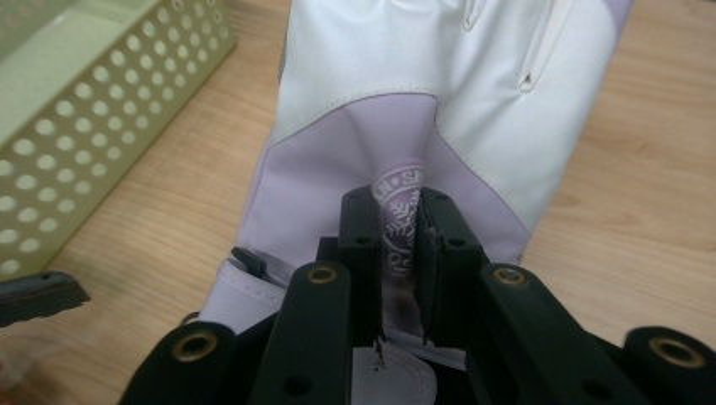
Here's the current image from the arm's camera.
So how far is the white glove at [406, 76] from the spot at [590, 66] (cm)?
6.3 centimetres

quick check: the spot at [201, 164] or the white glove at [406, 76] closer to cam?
The white glove at [406, 76]

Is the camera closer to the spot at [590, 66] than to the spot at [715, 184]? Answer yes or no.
Yes

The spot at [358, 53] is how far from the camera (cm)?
9.6 centimetres

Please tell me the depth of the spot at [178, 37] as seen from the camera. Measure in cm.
26.6 centimetres

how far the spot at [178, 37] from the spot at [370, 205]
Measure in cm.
25.0 centimetres

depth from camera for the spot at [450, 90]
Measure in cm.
10.3 centimetres

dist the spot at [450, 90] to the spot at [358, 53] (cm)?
2.8 centimetres

